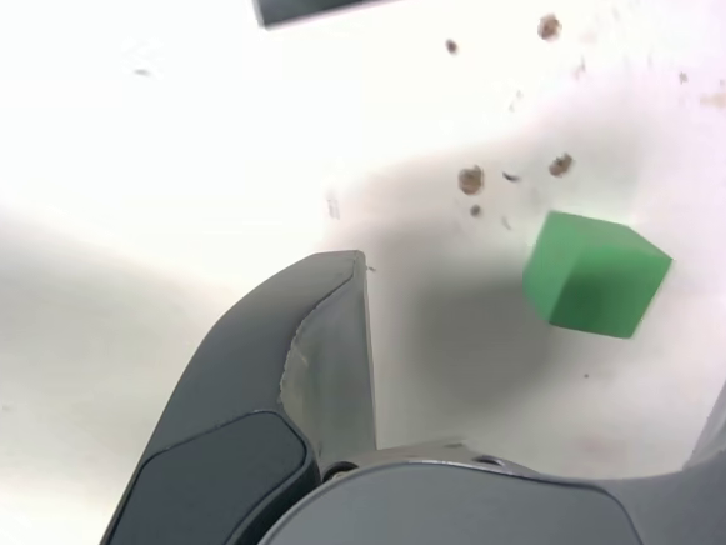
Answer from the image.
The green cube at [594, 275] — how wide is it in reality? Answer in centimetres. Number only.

5.4

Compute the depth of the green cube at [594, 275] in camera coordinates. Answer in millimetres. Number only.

194

